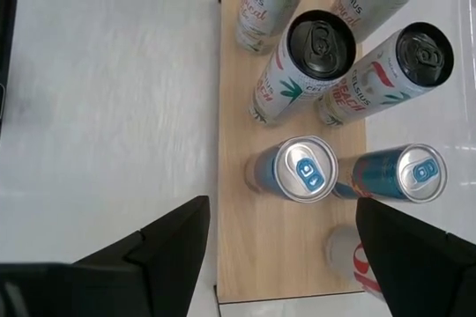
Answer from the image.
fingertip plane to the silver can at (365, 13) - 220 mm
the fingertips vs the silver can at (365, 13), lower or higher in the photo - lower
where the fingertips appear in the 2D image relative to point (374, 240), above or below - above
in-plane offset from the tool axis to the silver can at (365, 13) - right: 95 mm and up: 93 mm
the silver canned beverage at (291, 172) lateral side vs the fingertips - right
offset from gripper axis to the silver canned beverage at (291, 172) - right: 14 mm and down: 30 mm
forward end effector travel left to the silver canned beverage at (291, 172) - 107 mm
